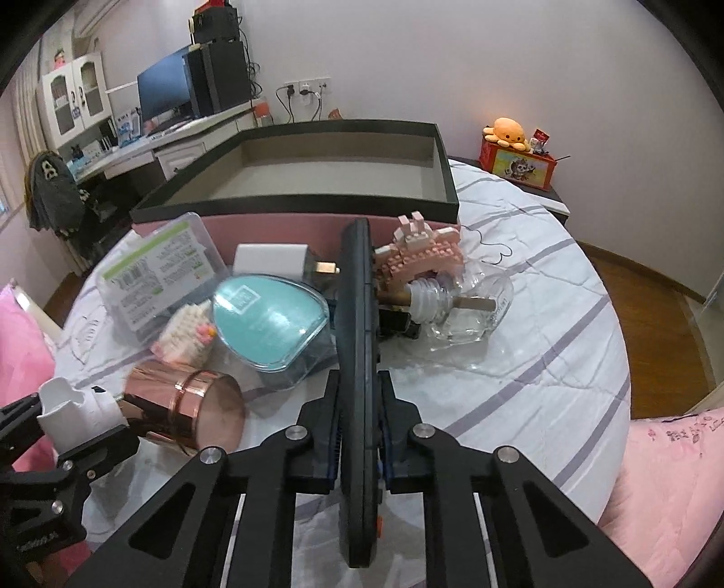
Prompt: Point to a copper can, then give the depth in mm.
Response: <190, 407>, 95 mm

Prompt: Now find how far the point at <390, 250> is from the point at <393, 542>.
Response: The straight-line distance between the point at <393, 542> and the point at <390, 250> is 143 mm.

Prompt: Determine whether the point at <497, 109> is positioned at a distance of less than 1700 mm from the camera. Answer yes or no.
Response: yes

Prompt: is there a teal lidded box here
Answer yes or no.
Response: yes

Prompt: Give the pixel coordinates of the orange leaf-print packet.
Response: I'd need a view that shows the orange leaf-print packet, and this one doesn't.

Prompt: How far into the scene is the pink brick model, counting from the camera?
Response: The estimated depth of the pink brick model from the camera is 143 mm.

